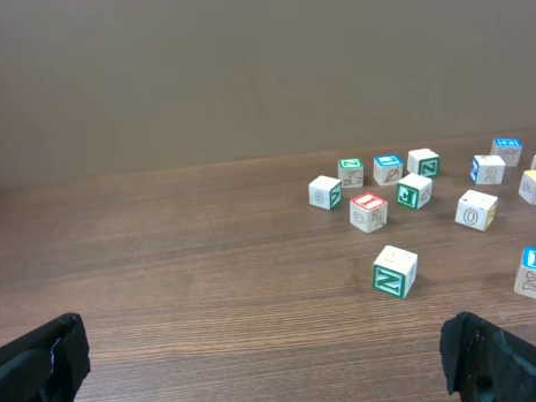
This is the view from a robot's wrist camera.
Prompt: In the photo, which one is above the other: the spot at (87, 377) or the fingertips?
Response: The fingertips

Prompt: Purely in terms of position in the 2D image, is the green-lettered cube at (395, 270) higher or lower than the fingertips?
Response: Higher

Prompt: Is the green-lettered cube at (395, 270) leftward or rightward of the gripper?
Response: Right

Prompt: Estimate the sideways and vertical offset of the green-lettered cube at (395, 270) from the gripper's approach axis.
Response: Right 10.5 cm and down 12.2 cm

